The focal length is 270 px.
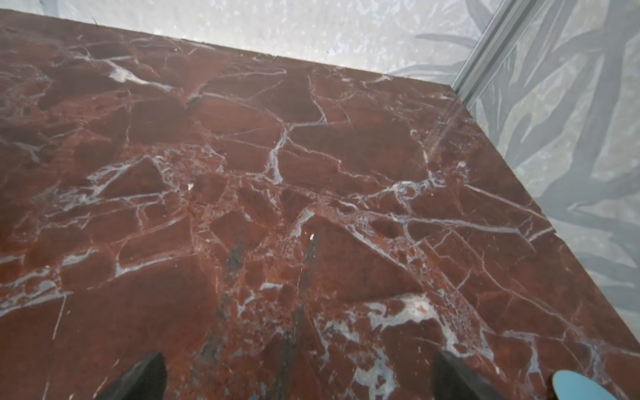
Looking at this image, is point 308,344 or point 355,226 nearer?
point 308,344

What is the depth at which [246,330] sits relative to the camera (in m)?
0.154

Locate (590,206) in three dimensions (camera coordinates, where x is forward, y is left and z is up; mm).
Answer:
(317, -287, -7)

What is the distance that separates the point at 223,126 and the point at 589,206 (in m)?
0.394

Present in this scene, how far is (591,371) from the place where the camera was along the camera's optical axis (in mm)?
198

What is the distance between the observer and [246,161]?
0.239 meters

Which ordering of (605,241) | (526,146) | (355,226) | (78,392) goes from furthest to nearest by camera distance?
(526,146), (605,241), (355,226), (78,392)

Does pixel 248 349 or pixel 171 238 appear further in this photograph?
pixel 171 238

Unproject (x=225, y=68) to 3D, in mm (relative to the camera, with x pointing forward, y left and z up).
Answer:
(327, 117, 150)

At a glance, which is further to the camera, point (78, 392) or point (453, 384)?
point (78, 392)

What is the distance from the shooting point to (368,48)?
42.8 cm

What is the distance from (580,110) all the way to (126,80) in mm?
499

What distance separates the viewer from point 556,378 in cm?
18.5

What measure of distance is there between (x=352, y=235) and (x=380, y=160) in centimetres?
10.2

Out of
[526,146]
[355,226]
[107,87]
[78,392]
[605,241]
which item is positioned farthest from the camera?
[526,146]

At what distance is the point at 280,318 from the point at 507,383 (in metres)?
0.147

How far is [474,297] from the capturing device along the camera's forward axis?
0.695 ft

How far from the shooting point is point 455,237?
0.246 m

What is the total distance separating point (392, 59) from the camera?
1.459 feet

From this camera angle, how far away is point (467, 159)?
0.329 meters

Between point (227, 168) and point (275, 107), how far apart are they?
0.107m

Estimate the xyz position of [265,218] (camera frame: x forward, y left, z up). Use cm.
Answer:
(20.7, 4.3, -1.4)

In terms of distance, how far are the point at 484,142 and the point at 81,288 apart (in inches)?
16.67
